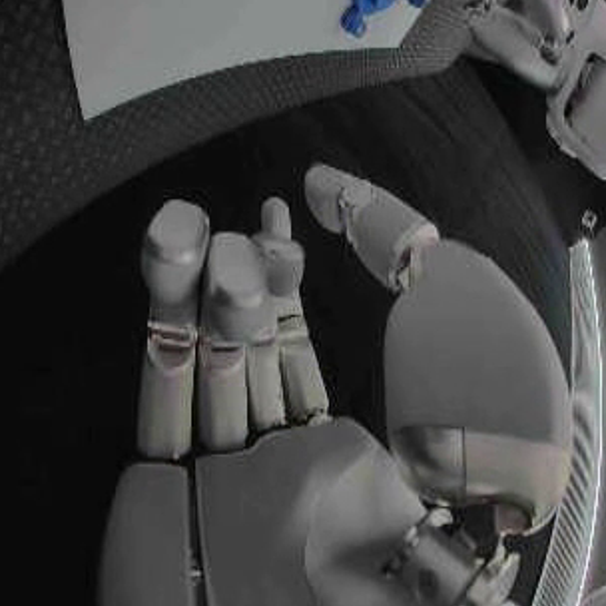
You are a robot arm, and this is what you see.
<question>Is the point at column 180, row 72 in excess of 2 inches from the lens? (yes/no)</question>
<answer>Yes</answer>
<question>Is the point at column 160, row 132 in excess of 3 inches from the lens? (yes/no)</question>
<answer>Yes</answer>
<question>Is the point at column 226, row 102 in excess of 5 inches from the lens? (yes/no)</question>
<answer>Yes</answer>
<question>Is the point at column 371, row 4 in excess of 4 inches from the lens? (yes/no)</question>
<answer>Yes</answer>
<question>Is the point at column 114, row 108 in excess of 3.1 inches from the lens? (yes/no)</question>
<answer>Yes</answer>
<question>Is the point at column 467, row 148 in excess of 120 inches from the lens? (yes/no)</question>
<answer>No</answer>
